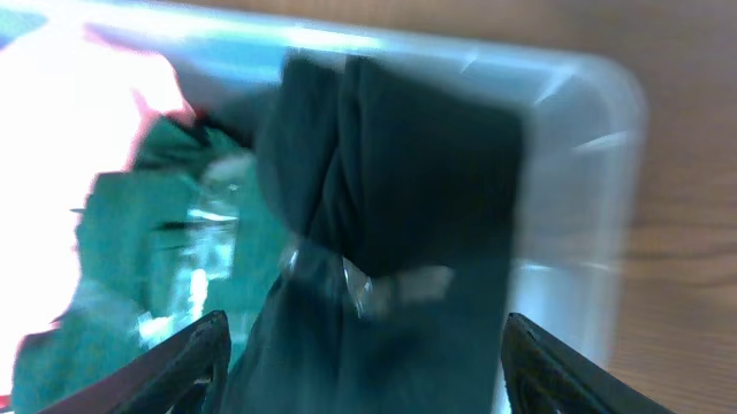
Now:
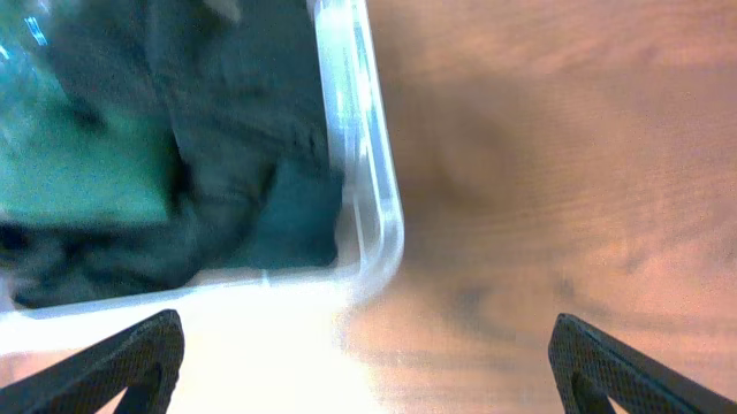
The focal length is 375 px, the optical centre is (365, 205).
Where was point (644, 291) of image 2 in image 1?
out of view
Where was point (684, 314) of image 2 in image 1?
out of view
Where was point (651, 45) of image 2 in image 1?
out of view
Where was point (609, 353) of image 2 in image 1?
on the gripper
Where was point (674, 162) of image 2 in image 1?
out of view
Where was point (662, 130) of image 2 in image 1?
out of view
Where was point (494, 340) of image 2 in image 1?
out of view
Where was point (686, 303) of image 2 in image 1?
out of view
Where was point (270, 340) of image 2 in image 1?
out of view
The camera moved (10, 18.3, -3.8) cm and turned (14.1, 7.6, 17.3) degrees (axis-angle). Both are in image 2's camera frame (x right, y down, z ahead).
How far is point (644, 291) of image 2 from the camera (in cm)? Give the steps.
In image 1: out of view, so can't triangulate
Depth: about 27.2 cm
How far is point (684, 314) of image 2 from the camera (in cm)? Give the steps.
In image 1: out of view, so can't triangulate
Depth: about 26.7 cm
